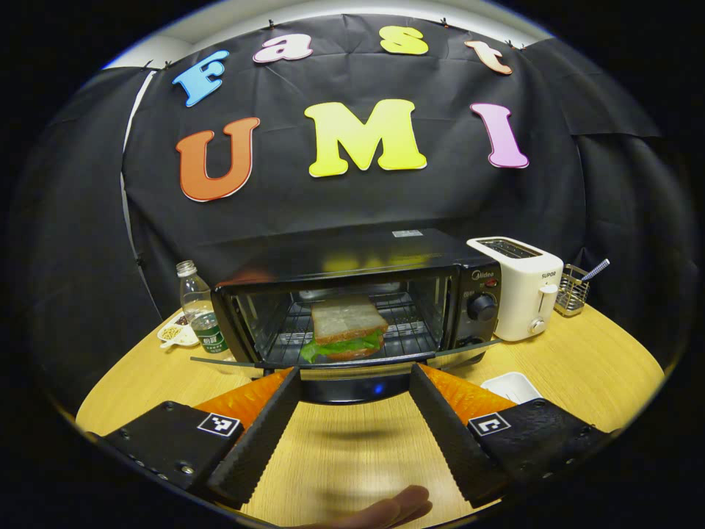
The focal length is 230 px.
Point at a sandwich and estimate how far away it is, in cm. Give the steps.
Location: (350, 325)
Endpoints: (314, 332), (387, 323)
Span in the image = sqrt((387 - 314)**2 + (332 - 323)**2) = 74 px
Physical span ~ 8.9 cm
Depth = focal length * physical span / span in the image = 230 * 8.9 / 74 = 27.7 cm
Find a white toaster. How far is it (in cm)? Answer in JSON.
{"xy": [529, 265], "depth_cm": 26.3}
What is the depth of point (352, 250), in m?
0.308
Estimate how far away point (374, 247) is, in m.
0.316
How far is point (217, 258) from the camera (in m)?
0.641
